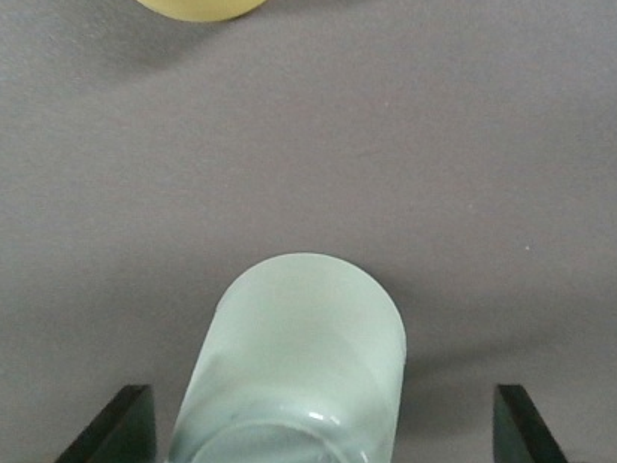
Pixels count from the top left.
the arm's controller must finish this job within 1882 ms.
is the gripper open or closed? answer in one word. open
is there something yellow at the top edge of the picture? yes, there is
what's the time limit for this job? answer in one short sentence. the time limit is 1882 ms.
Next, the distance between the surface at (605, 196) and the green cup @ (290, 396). ~5.6 inches
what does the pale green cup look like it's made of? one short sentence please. it looks like it's made of smooth, shiny plastic.
